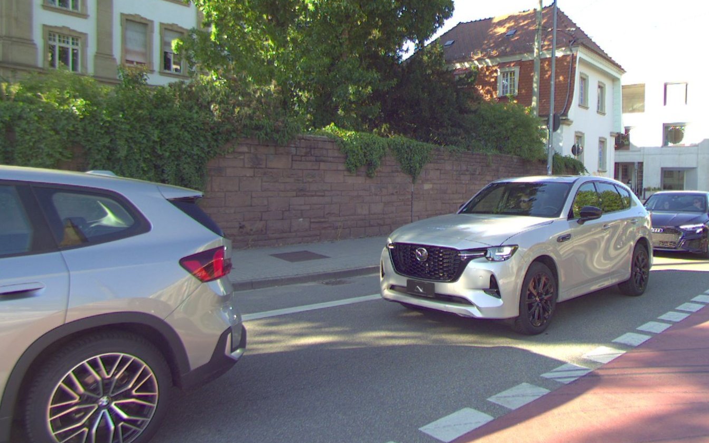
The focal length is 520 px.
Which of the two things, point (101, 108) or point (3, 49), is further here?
point (3, 49)

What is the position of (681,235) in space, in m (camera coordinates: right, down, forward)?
(6.84, 0.30, 10.46)

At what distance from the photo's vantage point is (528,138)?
63.6ft

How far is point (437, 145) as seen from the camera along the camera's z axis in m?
15.4

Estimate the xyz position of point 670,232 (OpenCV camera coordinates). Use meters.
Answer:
(6.65, 0.23, 10.58)

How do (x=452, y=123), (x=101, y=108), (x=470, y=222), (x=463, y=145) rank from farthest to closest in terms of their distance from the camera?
(x=452, y=123) > (x=463, y=145) > (x=101, y=108) > (x=470, y=222)

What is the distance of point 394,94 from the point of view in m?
17.4

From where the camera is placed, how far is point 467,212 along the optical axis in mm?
6242

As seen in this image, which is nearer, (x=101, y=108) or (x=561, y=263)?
(x=561, y=263)

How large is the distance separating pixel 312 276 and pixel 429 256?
3.76 m

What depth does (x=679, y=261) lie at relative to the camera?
9.97 metres

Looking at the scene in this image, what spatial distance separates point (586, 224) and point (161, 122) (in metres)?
7.54

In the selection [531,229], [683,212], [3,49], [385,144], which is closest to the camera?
[531,229]

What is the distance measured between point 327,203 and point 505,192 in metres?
5.65

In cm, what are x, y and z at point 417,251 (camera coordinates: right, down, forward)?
(69, 31, 569)

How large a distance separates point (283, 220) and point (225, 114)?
99.2 inches

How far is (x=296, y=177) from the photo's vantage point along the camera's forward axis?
38.8ft

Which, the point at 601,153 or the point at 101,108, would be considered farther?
the point at 601,153

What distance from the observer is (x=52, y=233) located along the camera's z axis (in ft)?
9.76

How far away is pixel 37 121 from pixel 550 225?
8066mm

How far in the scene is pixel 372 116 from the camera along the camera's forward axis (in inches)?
684

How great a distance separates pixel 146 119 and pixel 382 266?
570cm

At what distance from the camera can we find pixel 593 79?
27.4 meters
